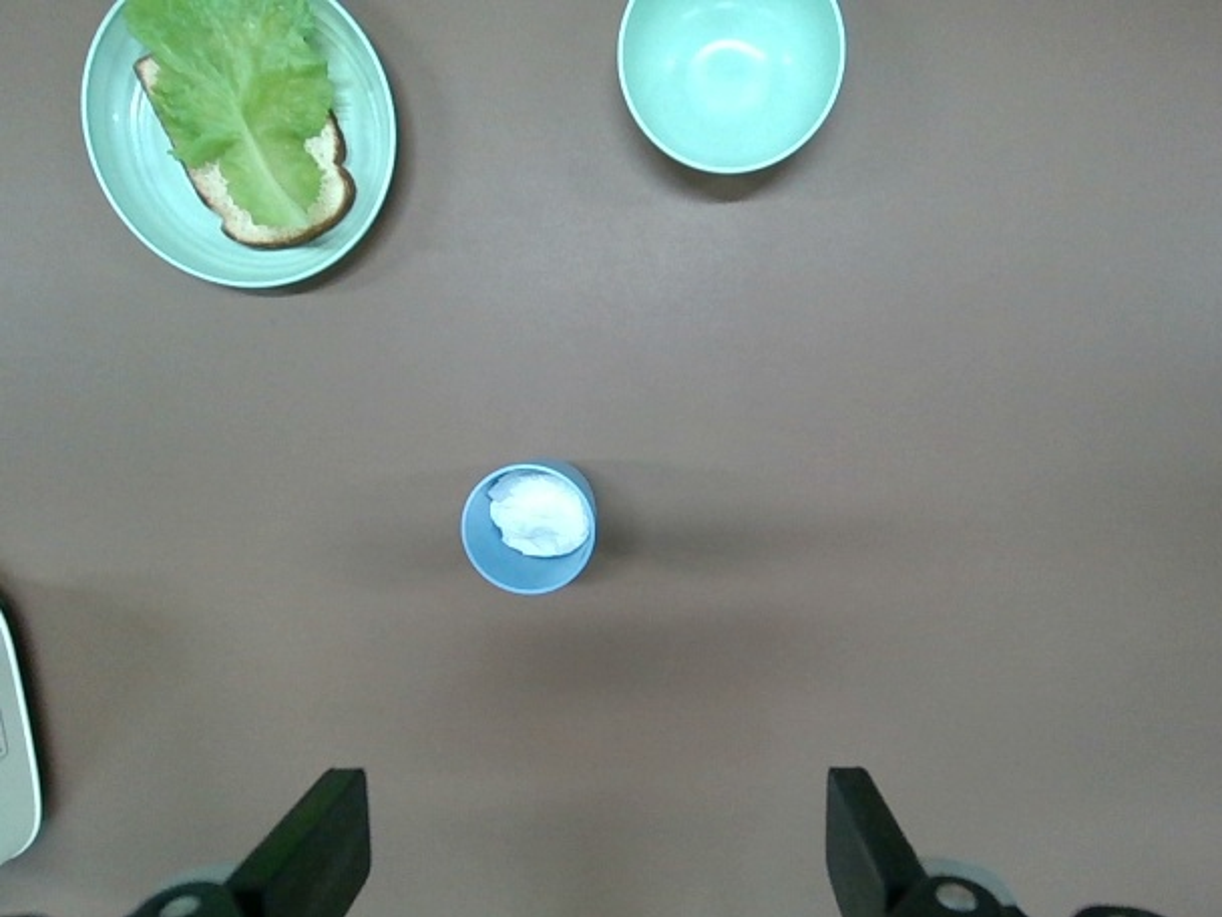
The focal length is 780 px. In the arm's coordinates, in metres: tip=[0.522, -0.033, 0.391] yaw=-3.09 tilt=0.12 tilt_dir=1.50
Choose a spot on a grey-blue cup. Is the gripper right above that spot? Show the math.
Grey-blue cup: pixel (529, 529)
Going straight down, the gripper lands at: (642, 466)
Offset right in the image: about -0.074 m
Offset up in the image: about -0.031 m
Image right, in the arm's axes = (cos(yaw), sin(yaw)) = (cos(-3.09), sin(-3.09)) = (-0.999, -0.052)
Image up, in the arm's axes = (-sin(yaw), cos(yaw)) = (0.052, -0.999)
Move = offset right * image right + offset up * image up = -0.074 * (-0.999, -0.052) + (-0.031) * (0.052, -0.999) = (0.072, 0.035) m
New position = tip + move = (0.522, -0.033) + (0.072, 0.035) = (0.594, 0.002) m
Length of the move = sqrt(0.072^2 + 0.035^2) = 0.080 m
Lined up (within 0.02 m)? 0.080 >= 0.02, so no
